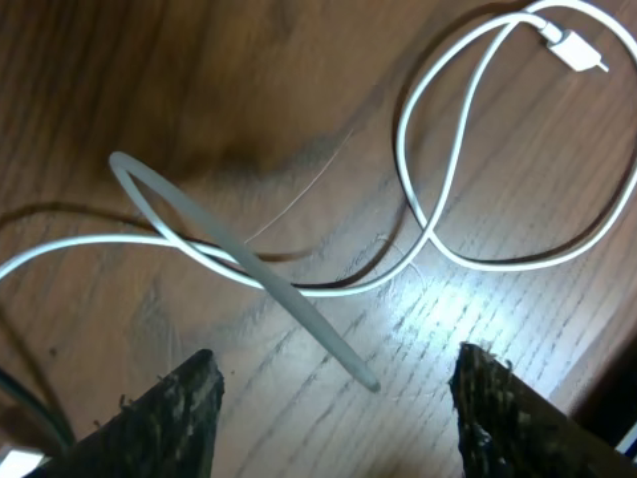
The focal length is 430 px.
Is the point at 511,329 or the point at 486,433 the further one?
the point at 511,329

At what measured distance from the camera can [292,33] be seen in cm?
14.6

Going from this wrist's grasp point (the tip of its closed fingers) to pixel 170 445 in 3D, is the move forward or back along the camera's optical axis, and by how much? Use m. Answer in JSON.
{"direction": "back", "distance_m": 0.024}

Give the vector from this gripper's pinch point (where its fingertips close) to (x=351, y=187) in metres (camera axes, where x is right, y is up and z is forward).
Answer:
(0.010, 0.054, 0.067)

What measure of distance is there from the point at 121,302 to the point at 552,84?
0.18m

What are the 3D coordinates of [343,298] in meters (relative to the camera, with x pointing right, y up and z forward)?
(0.010, -0.024, 0.174)

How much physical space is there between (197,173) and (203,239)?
2.5 cm

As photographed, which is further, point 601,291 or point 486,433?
point 601,291

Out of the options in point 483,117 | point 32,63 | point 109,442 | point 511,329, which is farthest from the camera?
point 511,329

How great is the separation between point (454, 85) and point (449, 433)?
6.03 inches

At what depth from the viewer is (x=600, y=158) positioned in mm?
171

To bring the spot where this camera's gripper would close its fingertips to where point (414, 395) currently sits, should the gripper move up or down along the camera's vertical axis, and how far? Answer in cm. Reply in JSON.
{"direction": "down", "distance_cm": 3.5}

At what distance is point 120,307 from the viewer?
16.3 cm

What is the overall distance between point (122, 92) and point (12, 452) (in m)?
0.14

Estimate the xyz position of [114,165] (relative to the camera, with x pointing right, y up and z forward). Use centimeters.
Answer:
(-7.0, 2.5, 15.0)

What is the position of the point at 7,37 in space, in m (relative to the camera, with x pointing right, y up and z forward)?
(-0.098, 0.063, 0.136)

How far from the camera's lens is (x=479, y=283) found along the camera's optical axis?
17.9 centimetres

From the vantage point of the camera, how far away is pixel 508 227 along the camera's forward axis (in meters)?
0.17

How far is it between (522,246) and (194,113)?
5.47 inches

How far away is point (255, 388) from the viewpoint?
180 mm

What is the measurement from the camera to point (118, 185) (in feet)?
0.50

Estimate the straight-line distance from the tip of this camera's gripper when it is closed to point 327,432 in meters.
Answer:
0.11

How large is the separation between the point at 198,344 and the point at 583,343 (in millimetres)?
171

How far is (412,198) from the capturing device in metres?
0.17

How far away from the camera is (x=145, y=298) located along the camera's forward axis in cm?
16.4

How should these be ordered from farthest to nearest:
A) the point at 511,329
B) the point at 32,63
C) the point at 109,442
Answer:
1. the point at 511,329
2. the point at 32,63
3. the point at 109,442

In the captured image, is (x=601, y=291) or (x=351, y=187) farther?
(x=601, y=291)
